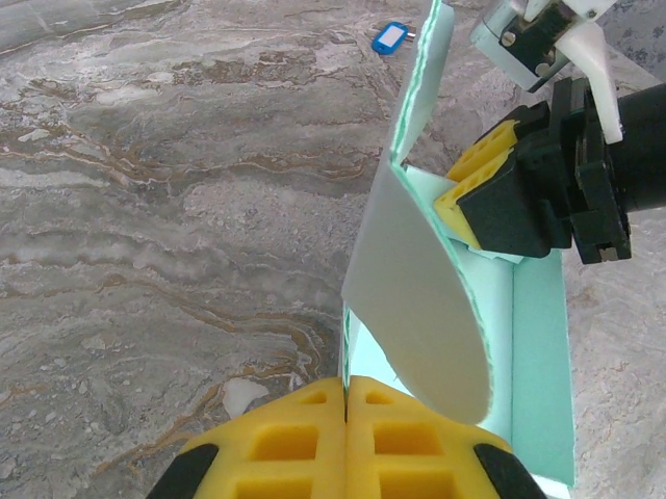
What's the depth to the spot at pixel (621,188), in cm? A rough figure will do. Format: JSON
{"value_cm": 19}

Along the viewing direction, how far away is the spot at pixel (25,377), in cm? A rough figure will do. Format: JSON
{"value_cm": 18}

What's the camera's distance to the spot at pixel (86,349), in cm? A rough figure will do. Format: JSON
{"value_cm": 20}

